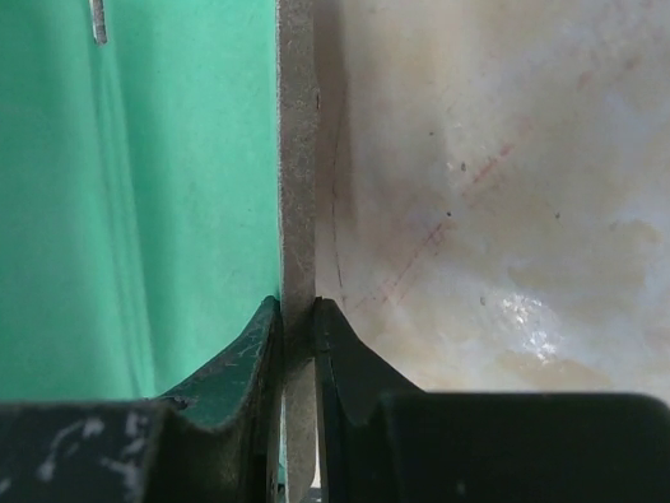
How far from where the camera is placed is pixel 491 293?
144mm

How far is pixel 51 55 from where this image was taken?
5.48 inches

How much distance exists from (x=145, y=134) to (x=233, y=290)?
57mm

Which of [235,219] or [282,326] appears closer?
[282,326]

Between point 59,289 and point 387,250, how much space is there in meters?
0.10

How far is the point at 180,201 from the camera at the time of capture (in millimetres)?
162

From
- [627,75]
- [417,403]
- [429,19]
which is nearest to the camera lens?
[417,403]

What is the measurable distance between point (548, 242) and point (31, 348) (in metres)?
0.15

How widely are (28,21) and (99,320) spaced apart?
94mm

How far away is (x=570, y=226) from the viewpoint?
123 mm

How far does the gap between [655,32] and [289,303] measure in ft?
0.32

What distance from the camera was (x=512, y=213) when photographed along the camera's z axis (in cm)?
13.1

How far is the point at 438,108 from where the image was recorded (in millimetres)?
132

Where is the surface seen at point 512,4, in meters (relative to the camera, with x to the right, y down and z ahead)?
(0.040, -0.055, 0.111)

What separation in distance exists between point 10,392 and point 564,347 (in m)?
0.16

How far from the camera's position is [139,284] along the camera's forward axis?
0.17 meters

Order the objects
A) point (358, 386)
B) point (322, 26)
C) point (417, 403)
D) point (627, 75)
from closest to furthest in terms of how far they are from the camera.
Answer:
1. point (417, 403)
2. point (358, 386)
3. point (627, 75)
4. point (322, 26)

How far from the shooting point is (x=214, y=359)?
3.77 inches

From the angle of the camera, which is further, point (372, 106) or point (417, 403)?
point (372, 106)

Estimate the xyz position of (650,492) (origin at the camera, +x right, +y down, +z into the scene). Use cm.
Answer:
(1.9, 1.5, 3.2)

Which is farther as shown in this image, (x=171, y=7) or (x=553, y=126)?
(x=171, y=7)

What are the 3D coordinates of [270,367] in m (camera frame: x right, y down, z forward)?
(-0.012, 0.022, 0.093)

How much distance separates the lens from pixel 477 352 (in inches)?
6.13
